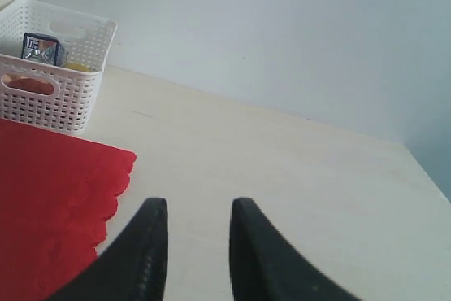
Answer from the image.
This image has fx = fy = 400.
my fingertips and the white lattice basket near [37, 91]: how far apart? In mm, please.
~381 millimeters
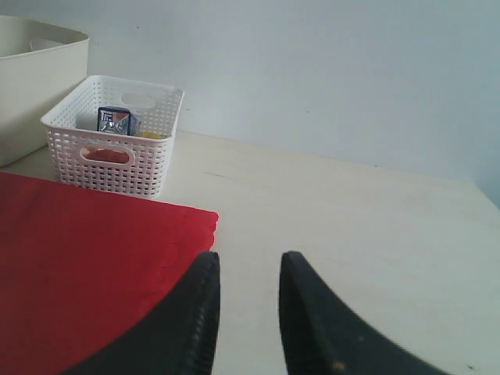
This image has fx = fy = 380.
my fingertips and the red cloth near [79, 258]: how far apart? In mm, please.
~306 millimeters
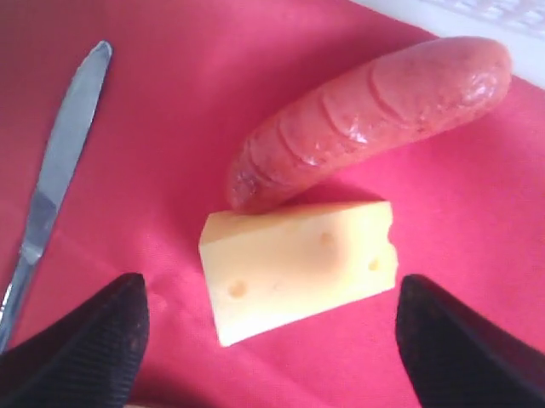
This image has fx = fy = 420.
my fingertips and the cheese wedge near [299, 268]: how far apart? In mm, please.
~19 millimeters
